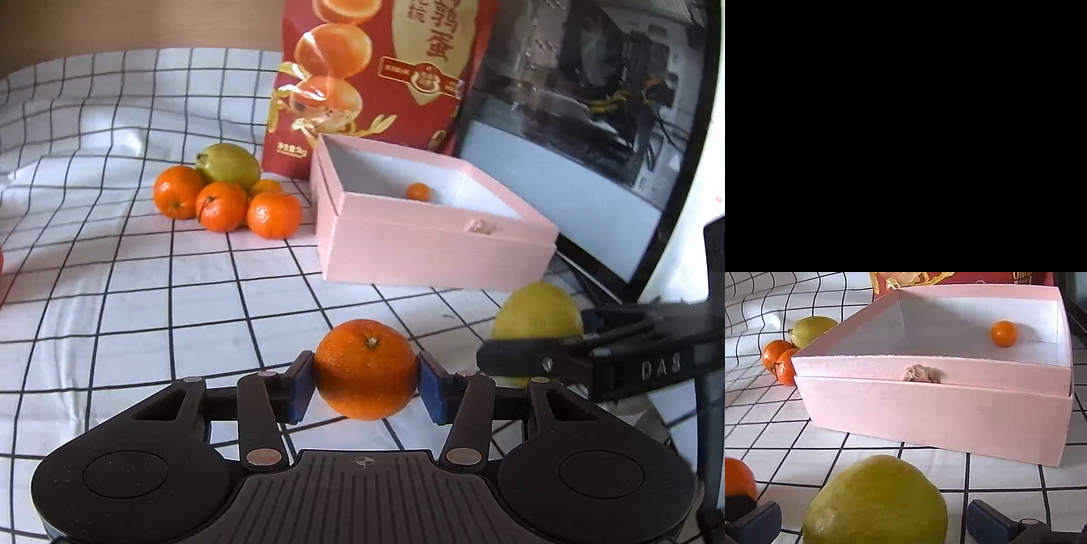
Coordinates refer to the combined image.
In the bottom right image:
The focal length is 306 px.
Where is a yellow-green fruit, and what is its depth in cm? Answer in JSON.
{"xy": [875, 526], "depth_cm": 9.9}
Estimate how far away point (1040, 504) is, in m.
0.15
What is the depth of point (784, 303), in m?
0.46
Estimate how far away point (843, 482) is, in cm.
10.9
